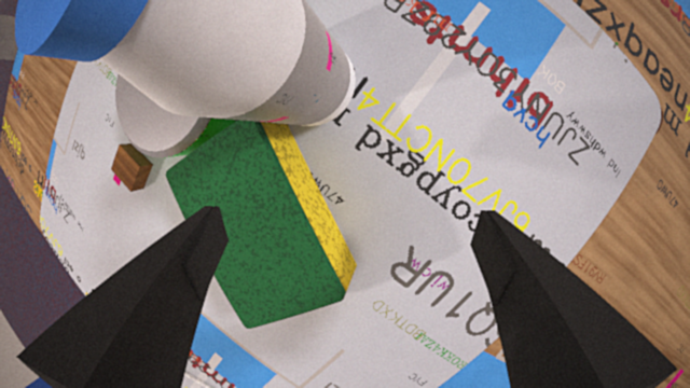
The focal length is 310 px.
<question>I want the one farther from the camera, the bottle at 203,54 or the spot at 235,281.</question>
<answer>the spot at 235,281</answer>
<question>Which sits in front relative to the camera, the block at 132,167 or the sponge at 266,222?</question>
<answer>the sponge</answer>
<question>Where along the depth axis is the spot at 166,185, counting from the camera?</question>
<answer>about 7.6 inches</answer>
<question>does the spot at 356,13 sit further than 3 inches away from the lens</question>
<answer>yes</answer>
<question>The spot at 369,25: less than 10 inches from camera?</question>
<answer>yes</answer>
